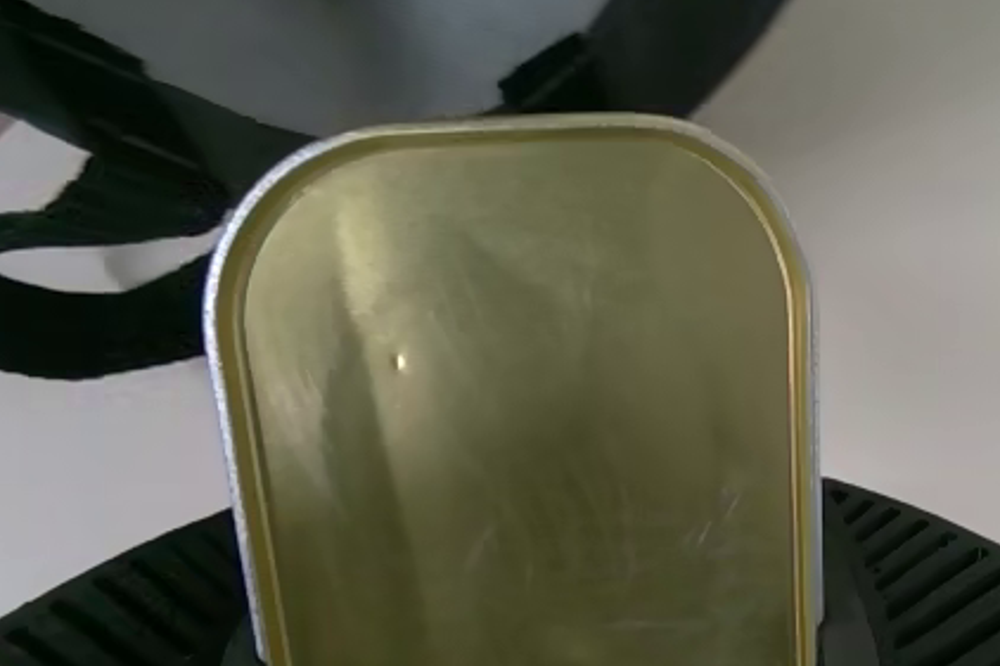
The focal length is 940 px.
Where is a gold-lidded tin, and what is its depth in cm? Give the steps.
Pixel: (510, 349)
Edges: (248, 578), (816, 559)
Apparent span = √((816 − 248)² + (578 − 559)²) = 568 px
True span ≈ 5.3 cm
Distance = focal length × true span / apparent span = 940 × 5.3 / 568 = 8.8 cm
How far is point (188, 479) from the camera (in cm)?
22.8
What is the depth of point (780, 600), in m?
0.09
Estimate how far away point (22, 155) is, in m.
0.22
